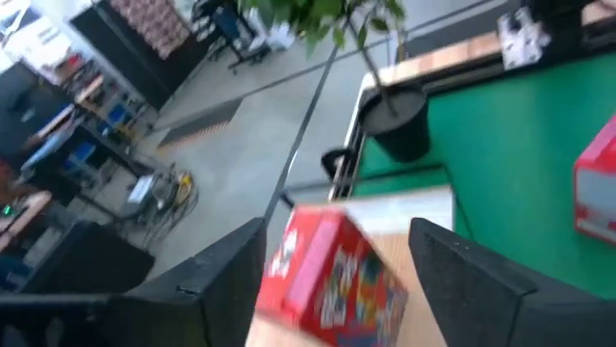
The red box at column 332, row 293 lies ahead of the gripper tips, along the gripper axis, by 0.051 metres.
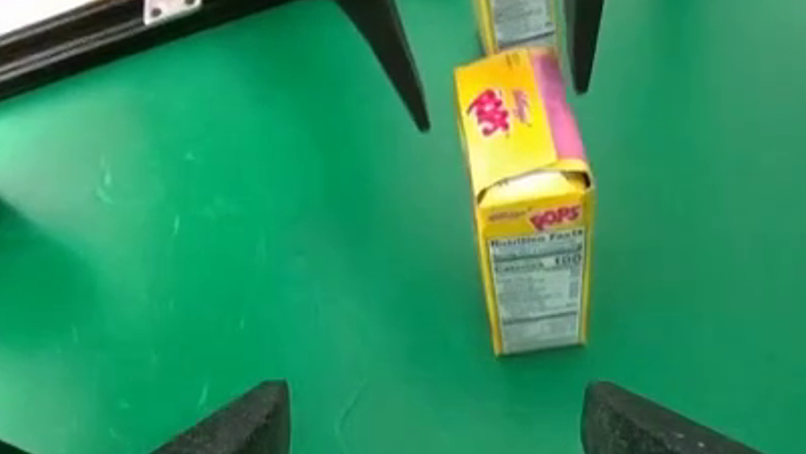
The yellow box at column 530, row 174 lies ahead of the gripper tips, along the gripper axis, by 0.127 metres.
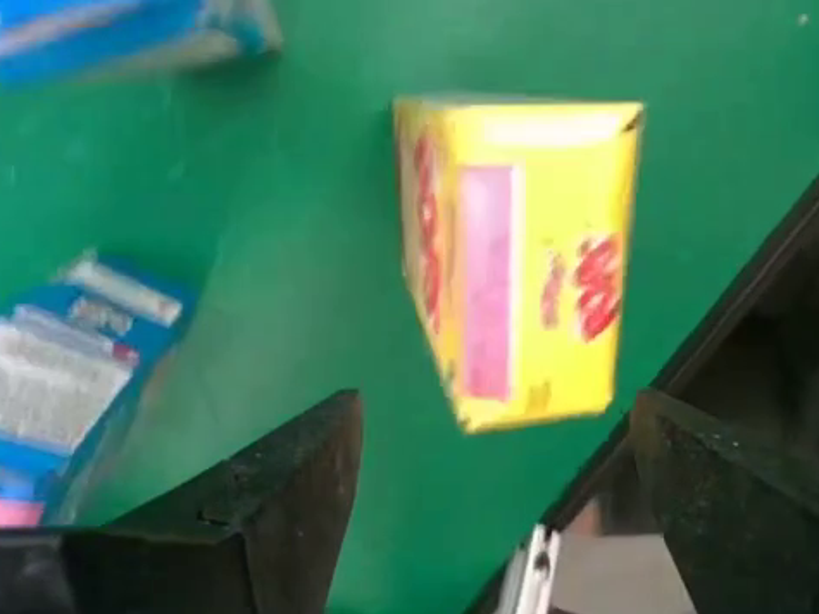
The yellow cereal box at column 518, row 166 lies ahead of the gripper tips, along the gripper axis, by 0.019 metres.
